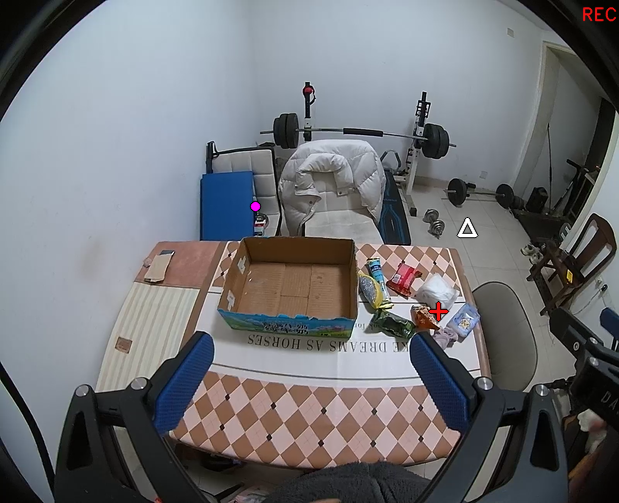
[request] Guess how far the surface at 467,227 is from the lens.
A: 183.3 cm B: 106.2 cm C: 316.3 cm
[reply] A
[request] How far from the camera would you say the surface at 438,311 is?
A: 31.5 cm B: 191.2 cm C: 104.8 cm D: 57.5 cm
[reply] D
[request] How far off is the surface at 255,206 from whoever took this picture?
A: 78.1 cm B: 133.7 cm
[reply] B
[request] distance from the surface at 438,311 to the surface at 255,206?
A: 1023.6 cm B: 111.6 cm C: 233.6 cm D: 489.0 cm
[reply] B
